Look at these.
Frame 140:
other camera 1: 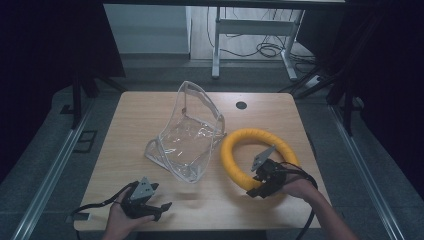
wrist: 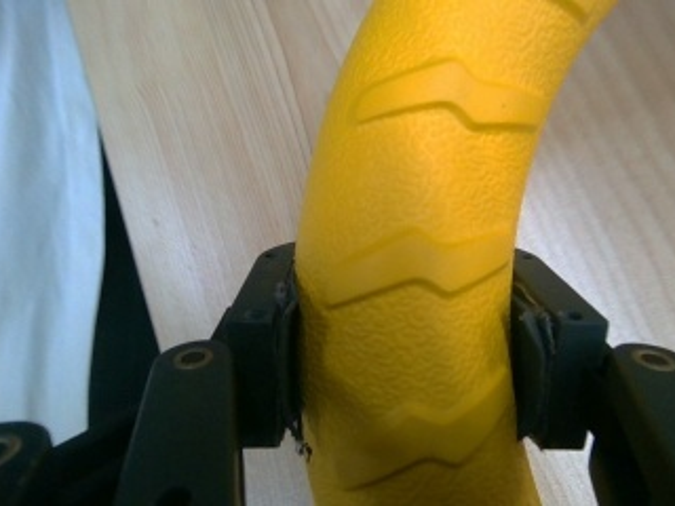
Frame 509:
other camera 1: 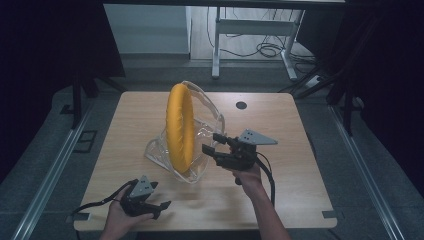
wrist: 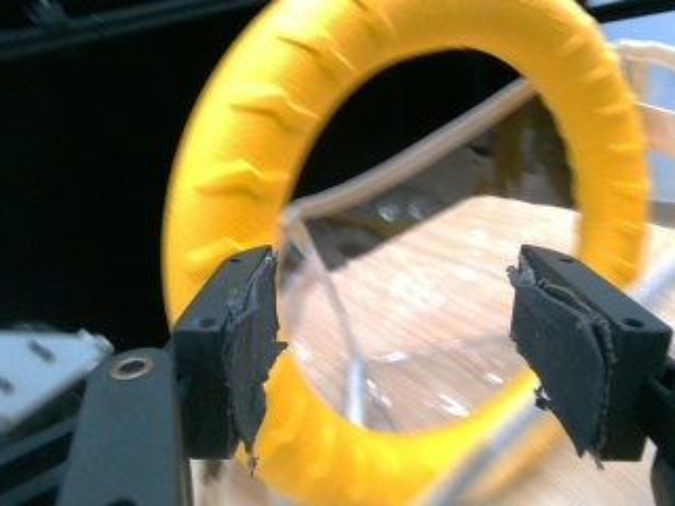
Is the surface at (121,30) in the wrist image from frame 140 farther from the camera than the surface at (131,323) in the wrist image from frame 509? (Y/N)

N

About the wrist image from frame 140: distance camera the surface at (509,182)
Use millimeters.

Approximately 73 millimetres

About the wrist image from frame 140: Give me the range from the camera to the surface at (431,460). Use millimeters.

Approximately 73 millimetres

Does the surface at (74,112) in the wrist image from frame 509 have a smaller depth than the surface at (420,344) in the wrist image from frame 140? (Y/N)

N

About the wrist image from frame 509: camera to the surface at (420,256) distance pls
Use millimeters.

Approximately 542 millimetres

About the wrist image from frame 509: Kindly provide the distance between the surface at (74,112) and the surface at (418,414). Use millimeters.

Approximately 966 millimetres

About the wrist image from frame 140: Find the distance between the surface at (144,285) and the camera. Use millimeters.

Approximately 192 millimetres

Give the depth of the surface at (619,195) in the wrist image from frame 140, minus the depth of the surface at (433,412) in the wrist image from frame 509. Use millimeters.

-159 millimetres

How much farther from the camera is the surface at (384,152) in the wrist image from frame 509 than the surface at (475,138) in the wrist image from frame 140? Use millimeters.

1298 millimetres

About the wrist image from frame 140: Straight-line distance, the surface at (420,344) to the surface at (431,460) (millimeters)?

Approximately 19 millimetres

